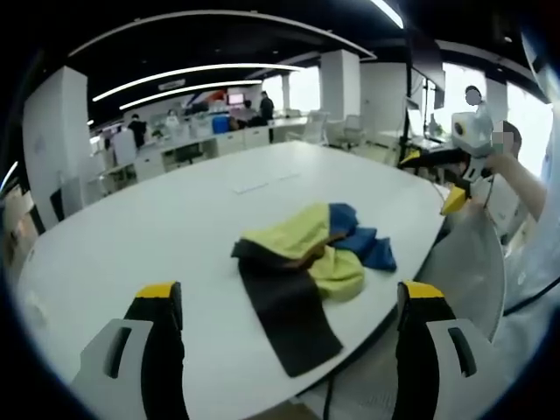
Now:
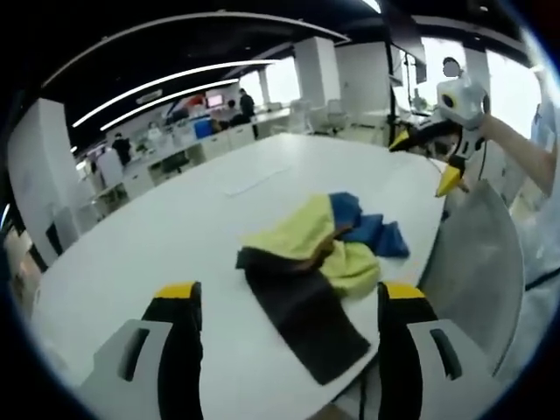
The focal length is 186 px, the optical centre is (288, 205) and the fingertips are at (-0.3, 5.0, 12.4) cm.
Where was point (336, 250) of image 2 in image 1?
[326, 255]
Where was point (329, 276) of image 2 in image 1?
[316, 277]
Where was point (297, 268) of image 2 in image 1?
[287, 266]
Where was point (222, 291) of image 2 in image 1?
[214, 276]
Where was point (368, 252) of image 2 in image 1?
[356, 261]
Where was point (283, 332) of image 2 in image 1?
[264, 322]
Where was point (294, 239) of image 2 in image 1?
[289, 239]
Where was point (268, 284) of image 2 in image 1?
[257, 276]
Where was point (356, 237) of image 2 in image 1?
[347, 246]
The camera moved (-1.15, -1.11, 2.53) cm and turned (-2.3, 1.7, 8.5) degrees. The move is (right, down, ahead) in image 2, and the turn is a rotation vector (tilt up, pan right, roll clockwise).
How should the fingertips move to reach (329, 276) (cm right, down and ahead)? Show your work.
In image 1: (316, 277)
Lens distortion: small
With the camera's turn undone = (316, 277) rotated by (2.3, -1.7, -8.5) degrees = (320, 264)
Disparity in y = 264 - 276 = -12 px
Pixels from centre = 264 - 205 = 59 px
Depth = (focal length * move down - pixels from centre * move ahead) / disparity = (186 * (-1.11) - 59 * 2.53) / (-12) = (-206.46 - 149.27) / (-12) = -355.73 / (-12) = 29.6 cm
Right of the camera: about 7.1 cm
Down from the camera: about 12.0 cm
Offset = (right, down, depth) - fingertips = (7.1, 12.0, 29.6) - (-0.3, 5.0, 12.4) = (7.4, 7.0, 17.2) cm
Would closing now pinch that exact spot? no
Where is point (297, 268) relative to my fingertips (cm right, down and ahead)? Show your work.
In image 1: (287, 266)
Lens distortion: too large to triangulate
Depth by eye: about 30.1 cm
Right of the camera: about 1.6 cm
Down from the camera: about 10.7 cm
Offset = (right, down, depth) - fingertips = (1.6, 10.7, 30.1) - (-0.3, 5.0, 12.4) = (1.9, 5.7, 17.7) cm
Would closing now pinch that exact spot? no
